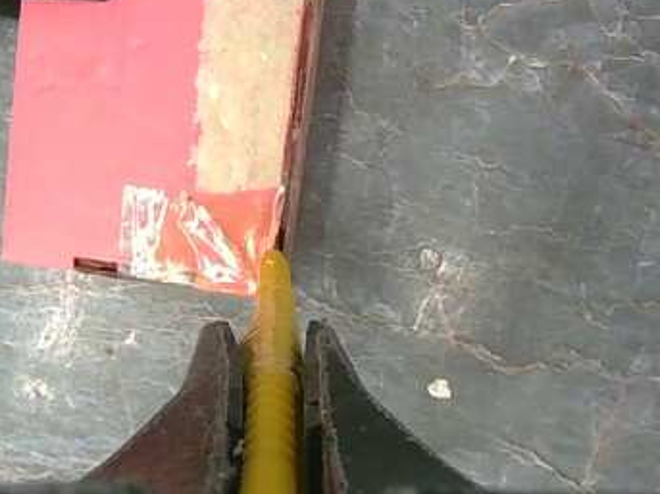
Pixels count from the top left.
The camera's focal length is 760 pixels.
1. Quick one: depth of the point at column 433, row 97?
~0.225 m
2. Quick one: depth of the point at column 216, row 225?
~0.202 m
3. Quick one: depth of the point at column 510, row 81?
~0.223 m
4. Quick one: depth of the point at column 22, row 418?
~0.241 m
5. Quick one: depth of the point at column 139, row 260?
~0.205 m
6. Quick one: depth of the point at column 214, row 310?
~0.234 m
